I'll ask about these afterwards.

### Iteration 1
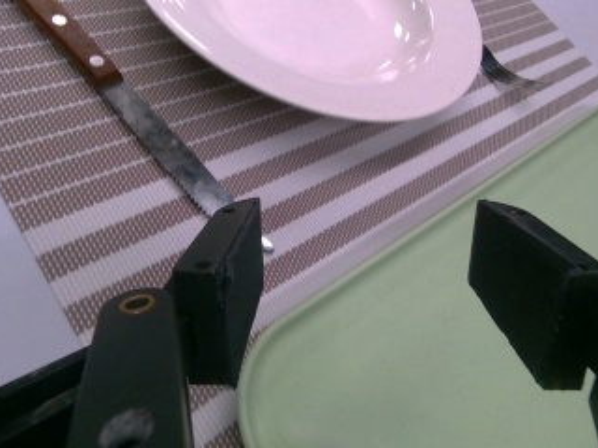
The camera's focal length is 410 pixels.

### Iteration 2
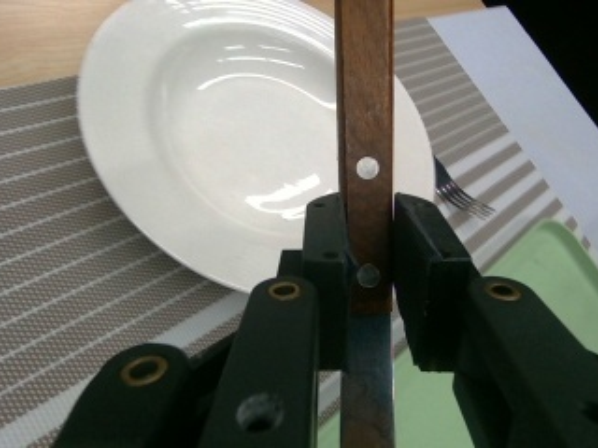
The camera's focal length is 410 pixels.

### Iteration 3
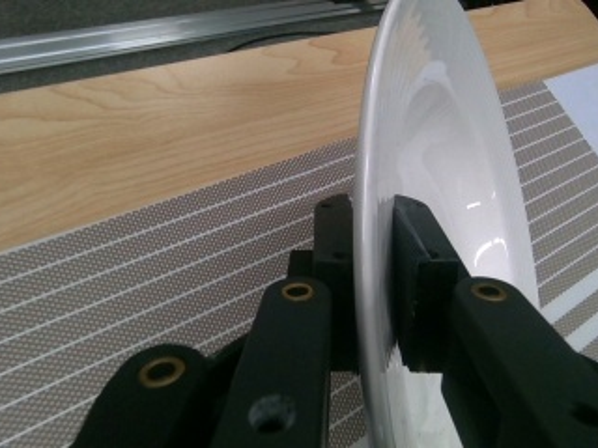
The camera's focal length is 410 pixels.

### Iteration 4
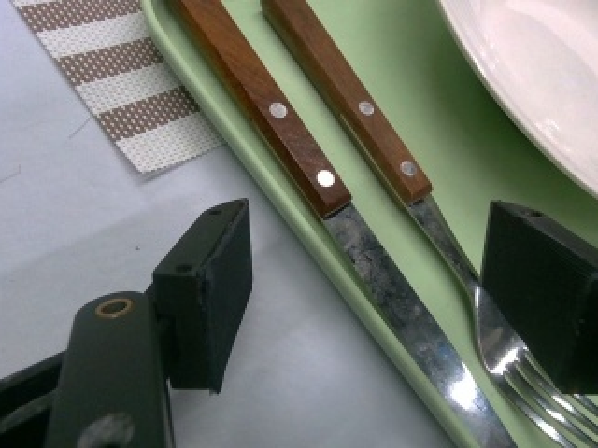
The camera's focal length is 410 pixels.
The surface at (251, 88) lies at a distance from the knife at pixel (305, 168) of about 32 mm.
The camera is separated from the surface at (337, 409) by 115 mm.
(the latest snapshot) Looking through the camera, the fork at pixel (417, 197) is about 141 mm away.
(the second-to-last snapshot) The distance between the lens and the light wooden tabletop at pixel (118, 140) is 249 mm.
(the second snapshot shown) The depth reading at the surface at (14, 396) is 172 mm.
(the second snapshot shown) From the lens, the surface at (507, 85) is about 429 mm away.
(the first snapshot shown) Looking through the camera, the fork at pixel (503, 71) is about 303 mm away.
